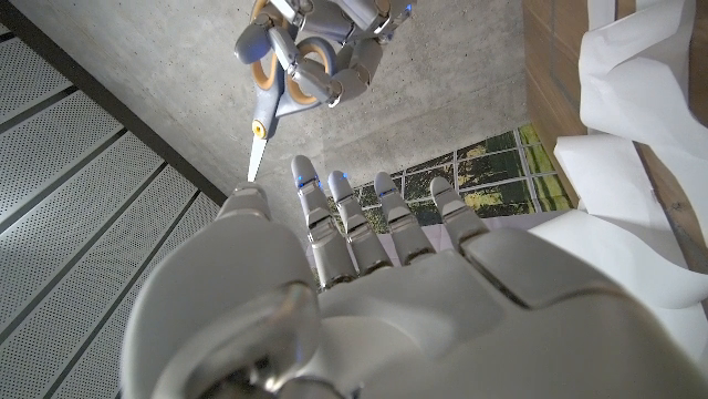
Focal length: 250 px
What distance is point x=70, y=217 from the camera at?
Around 0.947 m.

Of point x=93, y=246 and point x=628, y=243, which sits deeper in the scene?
Point x=93, y=246.

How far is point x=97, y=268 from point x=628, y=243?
Around 1.527 m.

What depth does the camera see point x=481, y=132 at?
Around 0.934 m.

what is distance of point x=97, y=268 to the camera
Around 0.982 m.

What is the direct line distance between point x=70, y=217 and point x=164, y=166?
Around 0.399 m.

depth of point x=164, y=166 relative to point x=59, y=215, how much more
Around 0.324 m.

